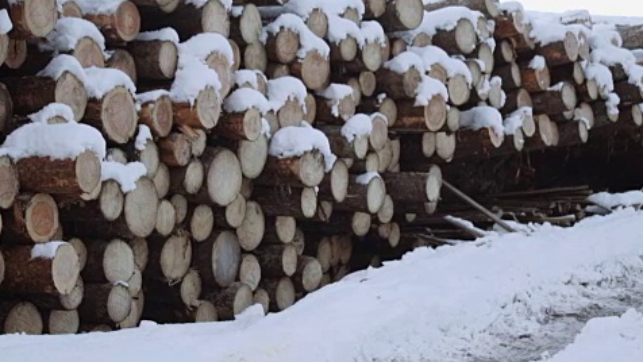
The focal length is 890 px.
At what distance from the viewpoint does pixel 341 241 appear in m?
7.71

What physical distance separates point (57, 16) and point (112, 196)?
1017 millimetres

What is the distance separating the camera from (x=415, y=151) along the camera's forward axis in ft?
25.8

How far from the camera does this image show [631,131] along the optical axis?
34.5ft

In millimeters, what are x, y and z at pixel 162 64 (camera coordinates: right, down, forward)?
(-952, -701, 5394)

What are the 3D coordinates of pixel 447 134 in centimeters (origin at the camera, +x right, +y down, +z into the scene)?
(112, -41, 789)

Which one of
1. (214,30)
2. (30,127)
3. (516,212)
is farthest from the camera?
(516,212)

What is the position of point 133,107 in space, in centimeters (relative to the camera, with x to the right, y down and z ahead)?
(-108, -42, 514)

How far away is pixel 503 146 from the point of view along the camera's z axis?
8469 mm

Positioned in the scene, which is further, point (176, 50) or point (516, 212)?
point (516, 212)

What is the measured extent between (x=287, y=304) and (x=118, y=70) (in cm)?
246

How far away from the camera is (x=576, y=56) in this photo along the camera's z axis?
8.58 meters

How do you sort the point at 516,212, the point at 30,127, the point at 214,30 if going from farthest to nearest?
the point at 516,212 > the point at 214,30 > the point at 30,127

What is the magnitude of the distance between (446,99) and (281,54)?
178 cm

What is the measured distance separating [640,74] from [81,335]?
22.8 feet

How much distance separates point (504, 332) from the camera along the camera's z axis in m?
5.37

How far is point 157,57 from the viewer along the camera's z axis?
538 centimetres

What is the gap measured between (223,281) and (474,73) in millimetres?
3037

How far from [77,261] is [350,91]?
272 centimetres

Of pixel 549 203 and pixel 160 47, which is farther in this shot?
pixel 549 203

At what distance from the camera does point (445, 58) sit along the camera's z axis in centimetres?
750

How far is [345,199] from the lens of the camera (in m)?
6.99

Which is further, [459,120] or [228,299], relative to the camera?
[459,120]
